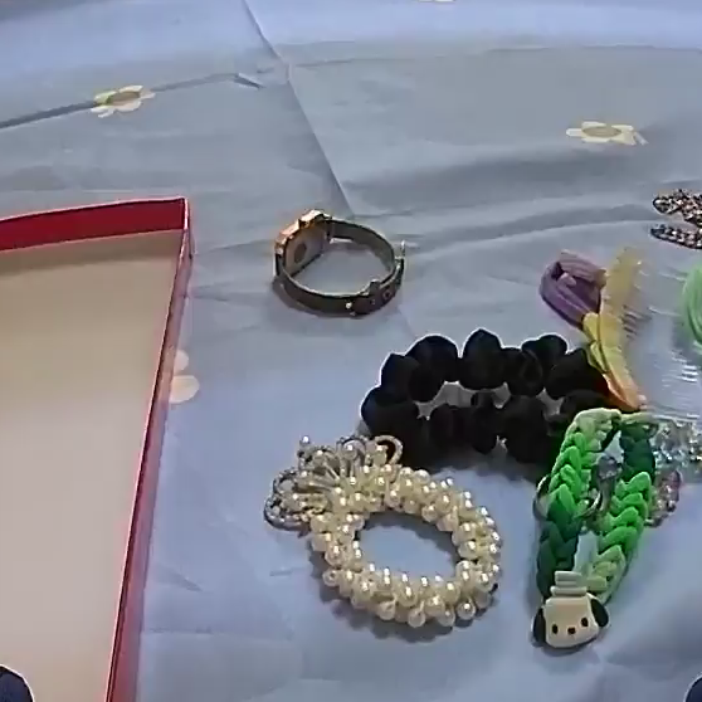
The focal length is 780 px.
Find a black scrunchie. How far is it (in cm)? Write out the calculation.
Pixel: (531, 389)
Edge pixels: (366, 397), (605, 400)
Size in the image = √((605 - 366)² + (400 - 397)²) = 239 px
Real size ≈ 9.0 cm
Depth = focal length × real size / size in the image = 780 × 9.0 / 239 = 29.4 cm
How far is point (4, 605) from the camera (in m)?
0.234
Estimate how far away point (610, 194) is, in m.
0.413
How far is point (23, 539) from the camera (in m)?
0.254
